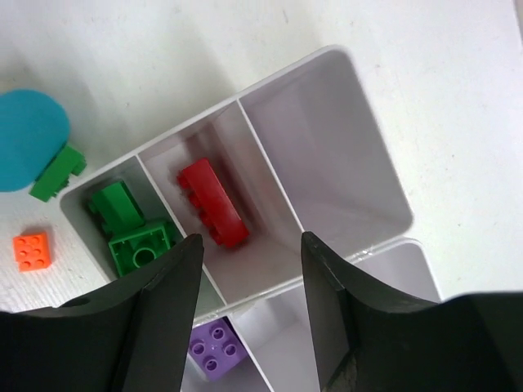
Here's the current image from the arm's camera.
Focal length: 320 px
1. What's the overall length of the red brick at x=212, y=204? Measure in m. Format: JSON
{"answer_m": 0.065}
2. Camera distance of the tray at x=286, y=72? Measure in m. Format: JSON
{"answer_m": 0.140}
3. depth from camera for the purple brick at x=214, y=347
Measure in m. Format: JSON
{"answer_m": 0.223}
